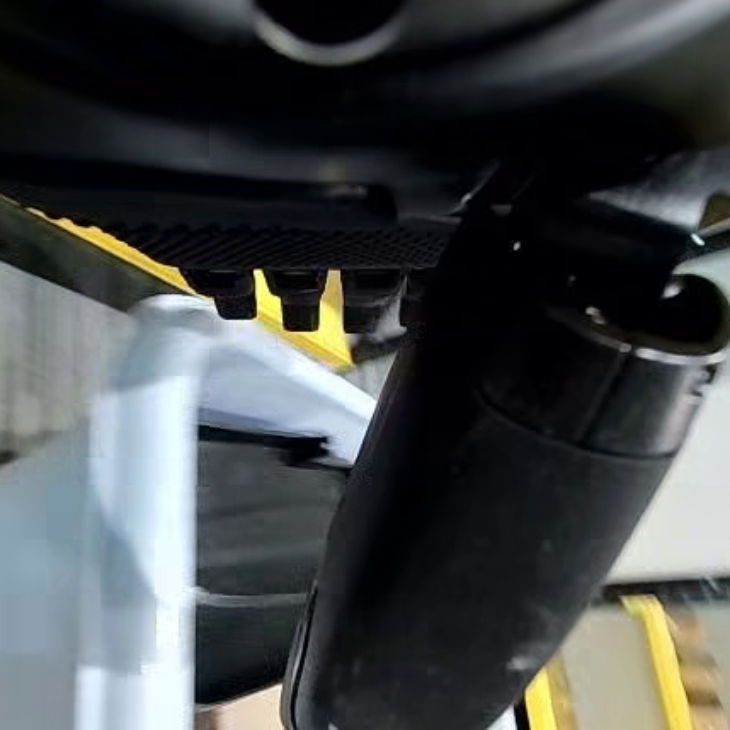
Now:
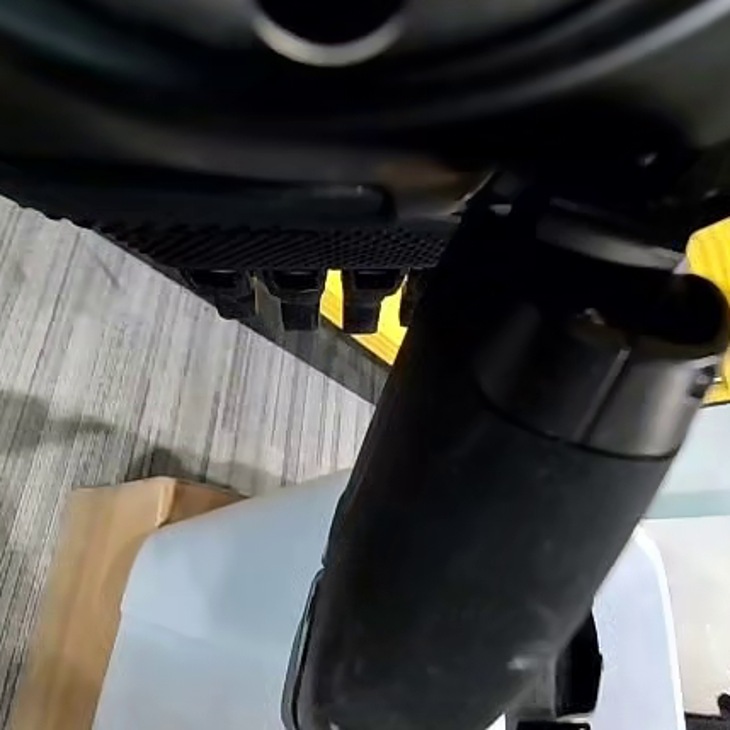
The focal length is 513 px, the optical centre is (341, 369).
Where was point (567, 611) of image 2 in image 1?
on the gripper
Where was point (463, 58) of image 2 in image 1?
on the gripper
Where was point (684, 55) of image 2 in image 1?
on the gripper
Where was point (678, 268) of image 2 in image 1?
on the gripper
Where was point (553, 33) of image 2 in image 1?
on the gripper
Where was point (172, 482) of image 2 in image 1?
out of view
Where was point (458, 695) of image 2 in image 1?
on the gripper
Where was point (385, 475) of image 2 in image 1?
on the gripper
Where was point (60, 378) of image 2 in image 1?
out of view
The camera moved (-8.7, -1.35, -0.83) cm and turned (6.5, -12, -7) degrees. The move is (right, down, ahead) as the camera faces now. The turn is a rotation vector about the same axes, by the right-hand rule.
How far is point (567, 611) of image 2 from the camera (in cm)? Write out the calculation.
Same point in image 1: it moves with the camera, so can't triangulate
Estimated depth: about 7.1 cm
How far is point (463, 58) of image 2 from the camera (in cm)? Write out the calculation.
Same point in image 1: it moves with the camera, so can't triangulate
Estimated depth: about 4.6 cm
